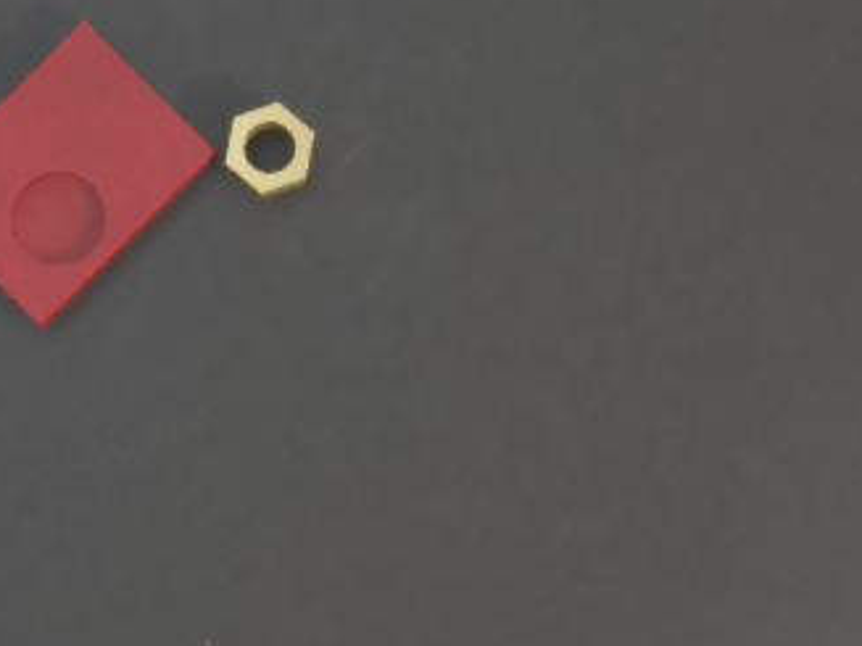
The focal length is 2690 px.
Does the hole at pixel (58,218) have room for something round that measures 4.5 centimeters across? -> No.
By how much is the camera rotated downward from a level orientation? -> About 84 degrees.
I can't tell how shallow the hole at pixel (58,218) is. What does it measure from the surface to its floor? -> About 0.4 centimeters.
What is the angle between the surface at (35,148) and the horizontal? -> About 0 degrees.
